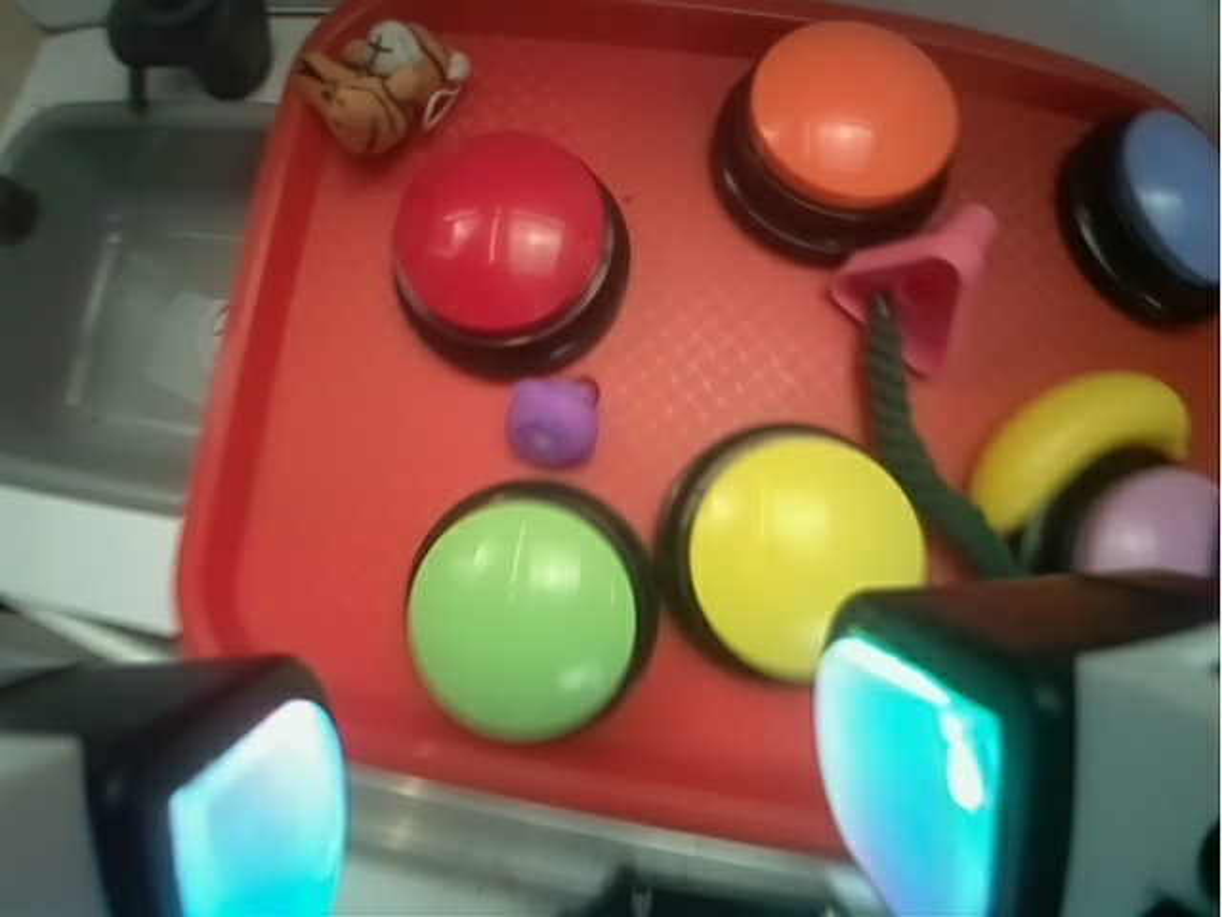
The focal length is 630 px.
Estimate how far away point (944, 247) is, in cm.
18.5
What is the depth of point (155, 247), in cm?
25.8
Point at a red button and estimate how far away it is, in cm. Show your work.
Position in the image: (503, 220)
Opposite edges: (396, 234), (606, 234)
Size in pixels = 606 - 396 = 210 px
Actual size: about 6.9 cm
Depth = focal length * actual size / size in pixels = 630 * 6.9 / 210 = 20.7 cm
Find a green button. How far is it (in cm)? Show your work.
Position in the image: (520, 602)
Opposite edges: (523, 499), (523, 740)
Size in pixels = 740 - 499 = 241 px
Actual size: about 7.3 cm
Depth = focal length * actual size / size in pixels = 630 * 7.3 / 241 = 19.1 cm
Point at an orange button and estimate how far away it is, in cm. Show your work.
Position in the image: (854, 115)
Opposite edges: (751, 101), (955, 130)
Size in pixels = sqrt((955 - 751)^2 + (130 - 101)^2) = 206 px
Actual size: about 6.9 cm
Depth = focal length * actual size / size in pixels = 630 * 6.9 / 206 = 21.1 cm
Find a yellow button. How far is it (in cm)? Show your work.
Position in the image: (804, 526)
Opposite edges: (708, 624), (883, 470)
Size in pixels = sqrt((883 - 708)^2 + (624 - 470)^2) = 233 px
Actual size: about 7.0 cm
Depth = focal length * actual size / size in pixels = 630 * 7.0 / 233 = 18.9 cm
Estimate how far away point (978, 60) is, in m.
0.225
